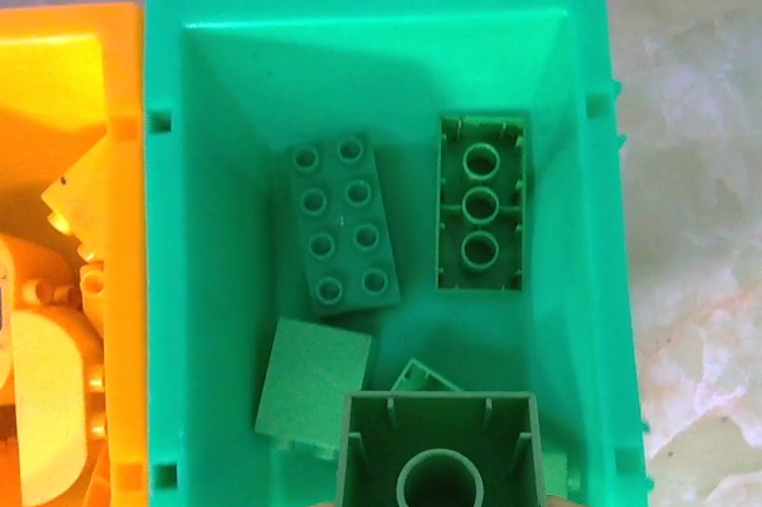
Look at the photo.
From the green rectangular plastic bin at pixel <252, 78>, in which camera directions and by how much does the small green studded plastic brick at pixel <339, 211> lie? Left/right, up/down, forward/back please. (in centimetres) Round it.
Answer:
2 cm right, 3 cm down, 3 cm forward
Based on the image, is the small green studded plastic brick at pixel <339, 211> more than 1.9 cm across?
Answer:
yes
